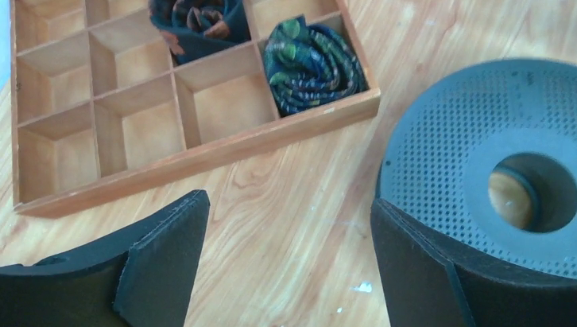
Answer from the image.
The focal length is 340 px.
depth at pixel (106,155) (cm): 32.6
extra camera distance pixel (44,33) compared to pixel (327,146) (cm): 8.5
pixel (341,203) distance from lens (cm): 31.2
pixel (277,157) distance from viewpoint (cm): 33.3
